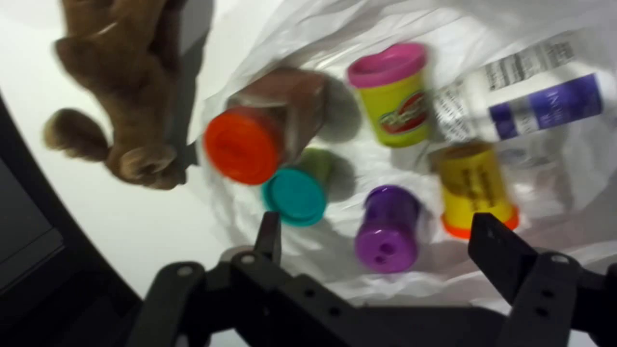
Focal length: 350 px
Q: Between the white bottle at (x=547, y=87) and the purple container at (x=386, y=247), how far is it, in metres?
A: 0.142
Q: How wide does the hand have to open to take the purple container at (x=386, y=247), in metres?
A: 0.040
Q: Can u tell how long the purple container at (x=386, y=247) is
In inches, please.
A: 2.8
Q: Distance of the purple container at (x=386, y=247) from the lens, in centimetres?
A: 26.1
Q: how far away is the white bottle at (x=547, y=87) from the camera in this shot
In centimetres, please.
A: 18.1
